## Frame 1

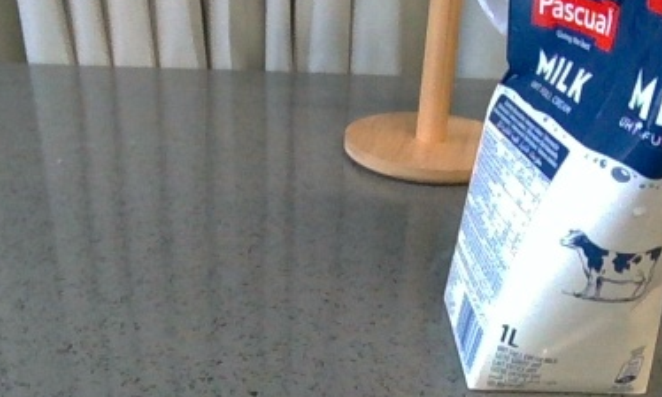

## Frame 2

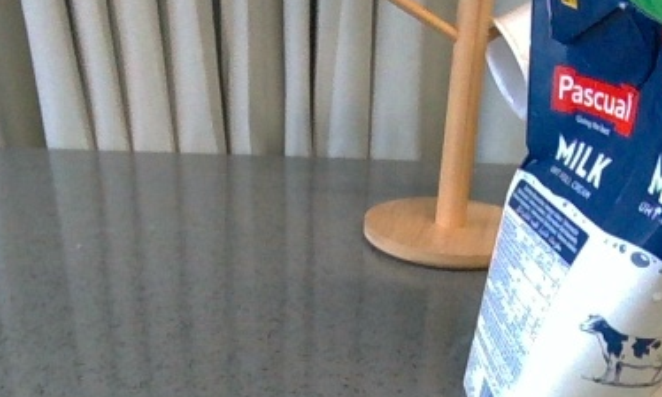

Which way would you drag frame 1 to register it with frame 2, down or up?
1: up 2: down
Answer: 2
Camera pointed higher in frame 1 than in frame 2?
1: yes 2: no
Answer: 2
